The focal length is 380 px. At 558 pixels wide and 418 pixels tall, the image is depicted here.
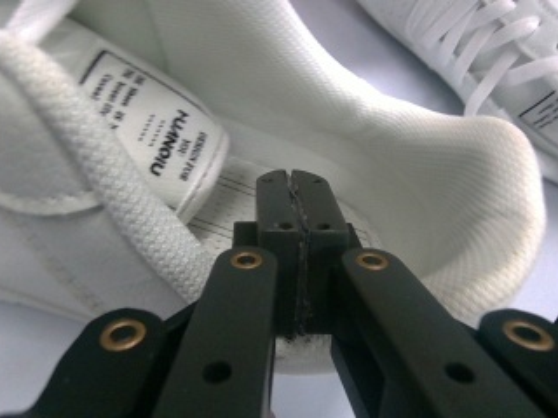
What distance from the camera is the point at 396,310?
6.5 centimetres

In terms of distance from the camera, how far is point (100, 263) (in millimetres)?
92

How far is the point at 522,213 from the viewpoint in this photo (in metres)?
0.097

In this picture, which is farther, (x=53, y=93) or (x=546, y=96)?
(x=546, y=96)

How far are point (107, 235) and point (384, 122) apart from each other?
9.3 cm

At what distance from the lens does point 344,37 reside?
0.247m

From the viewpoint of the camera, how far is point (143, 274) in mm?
93

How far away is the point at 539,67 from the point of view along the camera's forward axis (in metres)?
0.185

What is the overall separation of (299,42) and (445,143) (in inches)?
2.11

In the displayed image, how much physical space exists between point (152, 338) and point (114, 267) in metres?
0.039

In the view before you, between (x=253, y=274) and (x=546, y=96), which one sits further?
(x=546, y=96)

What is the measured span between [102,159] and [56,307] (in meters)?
0.065

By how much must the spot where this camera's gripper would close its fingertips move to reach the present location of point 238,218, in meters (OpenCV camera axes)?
(-0.018, 0.009, 0.058)

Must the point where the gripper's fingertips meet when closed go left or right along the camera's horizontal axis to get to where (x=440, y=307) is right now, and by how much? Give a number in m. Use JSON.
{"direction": "right", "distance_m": 0.027}

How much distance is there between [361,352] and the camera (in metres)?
0.076

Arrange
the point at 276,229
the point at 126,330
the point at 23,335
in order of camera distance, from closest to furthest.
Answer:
the point at 126,330 < the point at 276,229 < the point at 23,335

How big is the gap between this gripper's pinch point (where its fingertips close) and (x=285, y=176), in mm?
12

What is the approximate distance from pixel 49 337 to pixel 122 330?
0.084 meters

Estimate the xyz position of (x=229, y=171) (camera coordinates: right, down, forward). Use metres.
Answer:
(-0.023, -0.017, 0.171)

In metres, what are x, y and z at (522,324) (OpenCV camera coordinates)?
(0.040, 0.019, 0.064)

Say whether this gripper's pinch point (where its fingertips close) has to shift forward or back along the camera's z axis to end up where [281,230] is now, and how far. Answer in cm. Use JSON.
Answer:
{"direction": "back", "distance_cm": 2.4}

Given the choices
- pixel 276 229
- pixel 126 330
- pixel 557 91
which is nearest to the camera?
pixel 126 330

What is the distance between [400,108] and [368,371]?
0.285ft

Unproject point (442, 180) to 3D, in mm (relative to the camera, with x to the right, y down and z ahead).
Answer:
(51, -9, 119)

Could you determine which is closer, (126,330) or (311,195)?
(126,330)

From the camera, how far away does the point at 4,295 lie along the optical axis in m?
0.120

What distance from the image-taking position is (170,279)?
0.090 meters
